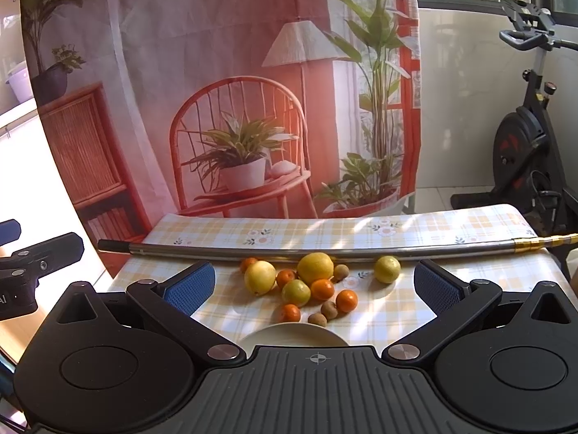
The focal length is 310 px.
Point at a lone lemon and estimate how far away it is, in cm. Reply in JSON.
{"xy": [387, 269], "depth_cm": 49.6}
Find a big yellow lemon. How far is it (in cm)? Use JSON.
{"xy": [315, 268], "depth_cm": 50.9}
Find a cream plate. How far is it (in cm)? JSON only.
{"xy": [294, 335], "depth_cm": 42.1}
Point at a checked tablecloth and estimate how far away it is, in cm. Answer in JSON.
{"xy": [402, 307], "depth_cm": 46.0}
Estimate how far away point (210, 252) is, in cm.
59.6
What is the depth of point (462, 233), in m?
0.60
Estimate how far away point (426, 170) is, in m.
1.61
